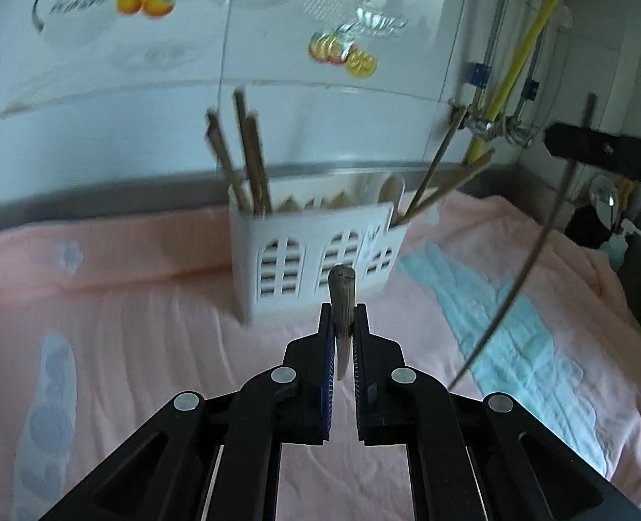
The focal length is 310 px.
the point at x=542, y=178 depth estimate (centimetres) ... 56.3
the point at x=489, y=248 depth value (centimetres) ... 51.1
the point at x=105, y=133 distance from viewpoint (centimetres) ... 27.0
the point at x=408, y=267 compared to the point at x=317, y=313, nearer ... point at x=317, y=313
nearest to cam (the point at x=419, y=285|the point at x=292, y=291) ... point at x=292, y=291
